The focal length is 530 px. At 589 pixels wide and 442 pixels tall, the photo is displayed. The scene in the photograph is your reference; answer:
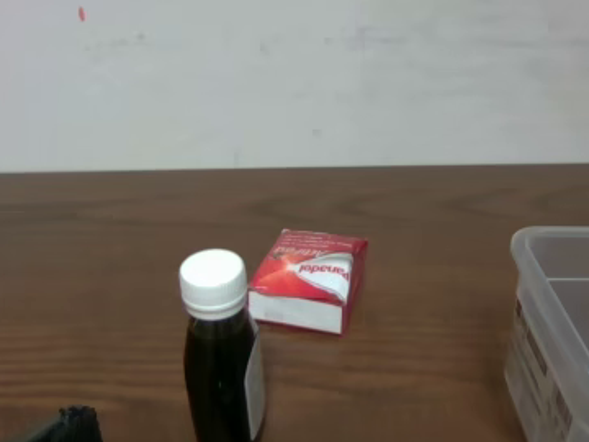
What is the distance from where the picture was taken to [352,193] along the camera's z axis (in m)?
0.56

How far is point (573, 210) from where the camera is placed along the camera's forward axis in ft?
1.69

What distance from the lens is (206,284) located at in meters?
0.24

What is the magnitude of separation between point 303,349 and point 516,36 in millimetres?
407

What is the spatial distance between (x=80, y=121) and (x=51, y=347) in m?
0.30

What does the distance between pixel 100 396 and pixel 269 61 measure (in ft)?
1.22

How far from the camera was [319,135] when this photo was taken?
1.971ft

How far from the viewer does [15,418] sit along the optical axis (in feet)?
1.05

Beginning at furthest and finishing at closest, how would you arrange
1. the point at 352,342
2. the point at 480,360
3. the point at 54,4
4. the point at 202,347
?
the point at 54,4 > the point at 352,342 > the point at 480,360 > the point at 202,347

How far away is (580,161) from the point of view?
611mm

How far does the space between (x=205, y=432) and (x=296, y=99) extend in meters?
0.39

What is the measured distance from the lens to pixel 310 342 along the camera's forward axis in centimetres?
36.5

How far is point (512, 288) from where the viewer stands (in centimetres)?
40.8

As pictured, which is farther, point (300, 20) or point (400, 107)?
point (400, 107)

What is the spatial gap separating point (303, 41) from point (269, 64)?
4.3cm

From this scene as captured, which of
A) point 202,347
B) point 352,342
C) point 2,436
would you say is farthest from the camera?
point 352,342

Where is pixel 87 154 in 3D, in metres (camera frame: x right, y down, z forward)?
(-0.228, -0.073, 0.616)

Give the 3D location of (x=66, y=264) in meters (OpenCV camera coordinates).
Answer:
(-0.189, 0.037, 0.462)

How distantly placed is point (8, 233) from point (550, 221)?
0.51 meters

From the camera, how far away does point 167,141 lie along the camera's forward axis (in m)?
0.61

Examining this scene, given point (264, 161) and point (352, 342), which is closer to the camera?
point (352, 342)

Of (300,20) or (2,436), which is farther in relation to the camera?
(300,20)

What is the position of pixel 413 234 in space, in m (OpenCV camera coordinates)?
(0.111, 0.013, 0.484)
